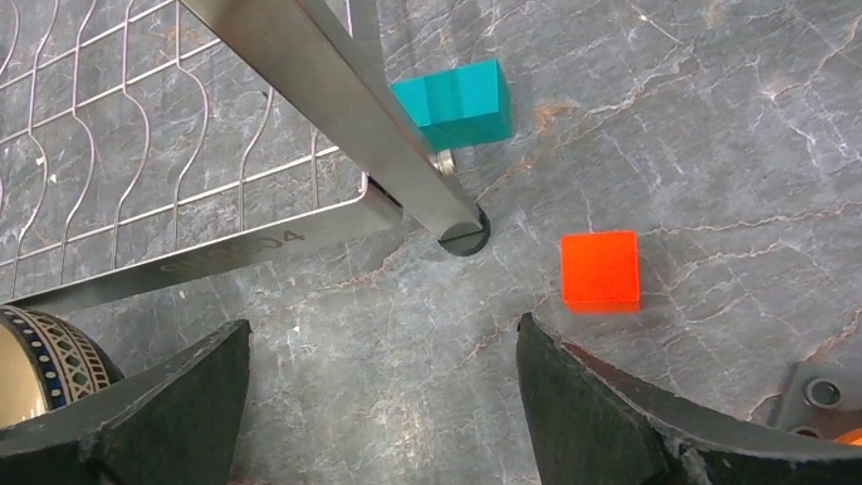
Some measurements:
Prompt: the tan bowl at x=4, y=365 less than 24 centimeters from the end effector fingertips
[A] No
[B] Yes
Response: B

